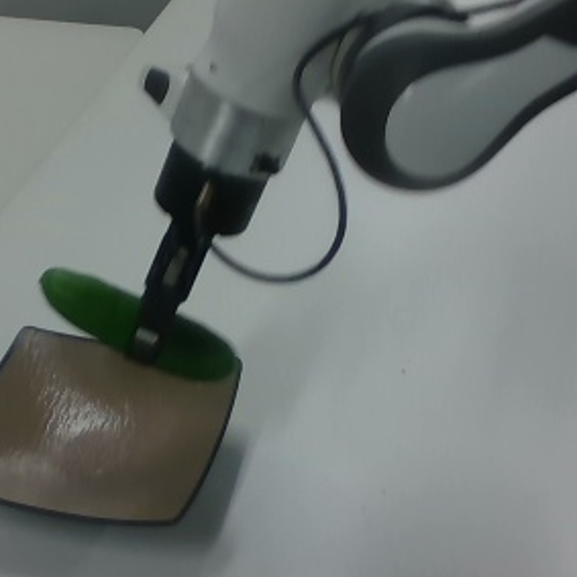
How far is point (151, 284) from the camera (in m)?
0.881
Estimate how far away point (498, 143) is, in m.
0.760
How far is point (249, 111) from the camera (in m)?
0.827
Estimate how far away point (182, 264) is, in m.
0.897
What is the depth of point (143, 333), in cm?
94.1
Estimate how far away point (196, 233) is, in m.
0.885
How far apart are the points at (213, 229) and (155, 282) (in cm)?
5.6
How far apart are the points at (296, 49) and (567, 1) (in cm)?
16.8
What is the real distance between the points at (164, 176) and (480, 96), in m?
0.241
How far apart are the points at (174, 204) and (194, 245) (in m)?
0.033
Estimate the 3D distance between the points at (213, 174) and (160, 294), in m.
0.095
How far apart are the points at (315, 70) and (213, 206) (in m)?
0.118
